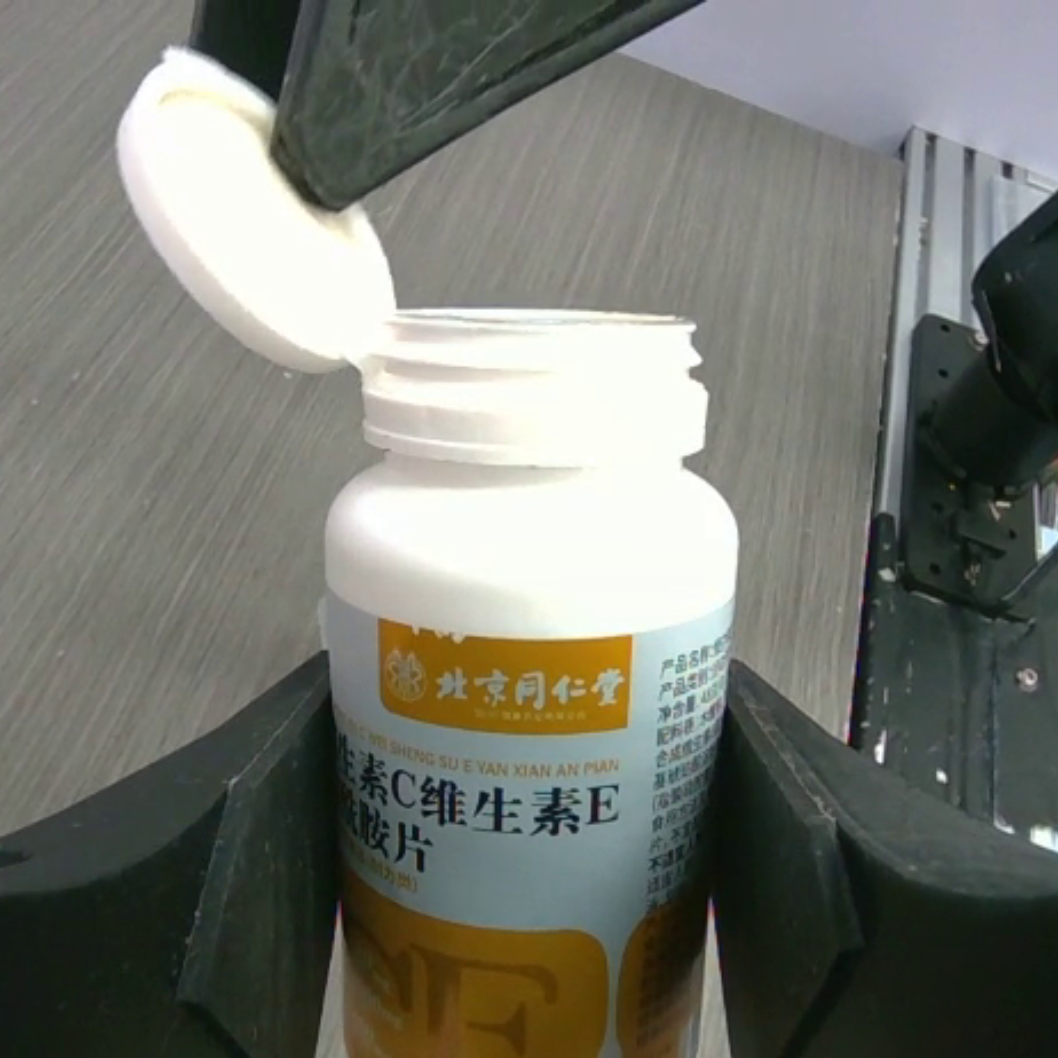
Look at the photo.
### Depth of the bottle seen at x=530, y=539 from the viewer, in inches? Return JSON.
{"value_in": 3.9}

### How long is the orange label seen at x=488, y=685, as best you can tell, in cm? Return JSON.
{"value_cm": 2.7}

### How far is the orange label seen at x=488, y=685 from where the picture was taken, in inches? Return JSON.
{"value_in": 4.0}

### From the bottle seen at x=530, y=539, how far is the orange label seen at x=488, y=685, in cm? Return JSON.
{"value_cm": 1.6}

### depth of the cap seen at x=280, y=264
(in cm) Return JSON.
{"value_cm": 12.1}

